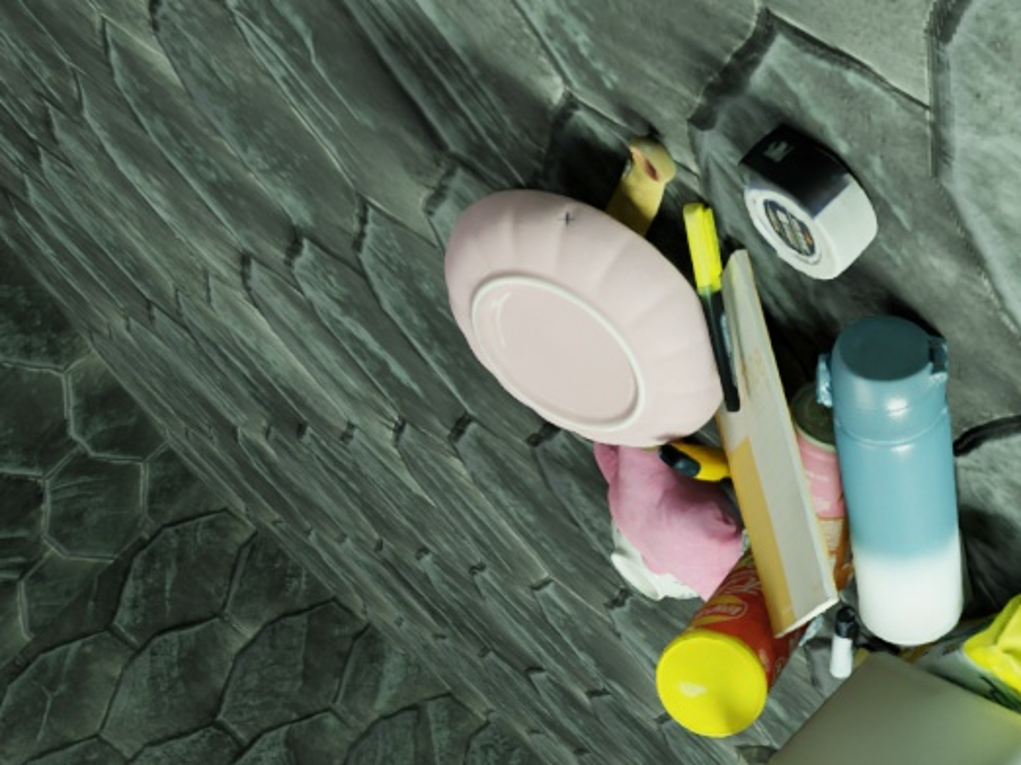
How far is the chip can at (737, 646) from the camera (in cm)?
119.5
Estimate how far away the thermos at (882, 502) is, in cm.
99.7
